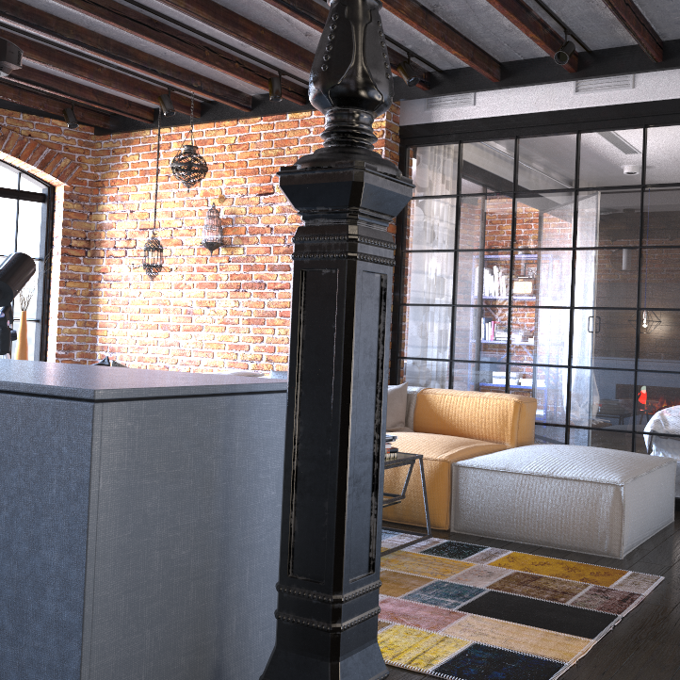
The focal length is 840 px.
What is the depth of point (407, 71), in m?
5.107
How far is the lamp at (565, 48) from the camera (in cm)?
466.2
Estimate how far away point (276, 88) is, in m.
5.586
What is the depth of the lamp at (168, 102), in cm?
611.0
